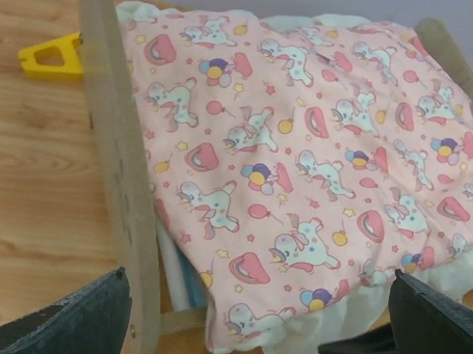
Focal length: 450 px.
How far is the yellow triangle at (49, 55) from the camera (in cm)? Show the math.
Actual span ≈ 5.3 cm
Edges: (49, 40), (50, 79)
Apparent span = sqrt((50 - 49)^2 + (79 - 40)^2) = 39 px
Distance = focal length * actual span / apparent span = 450 * 5.3 / 39 = 61.2 cm
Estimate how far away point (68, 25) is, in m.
0.637
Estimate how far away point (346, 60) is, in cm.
49.8
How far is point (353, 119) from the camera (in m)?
0.468
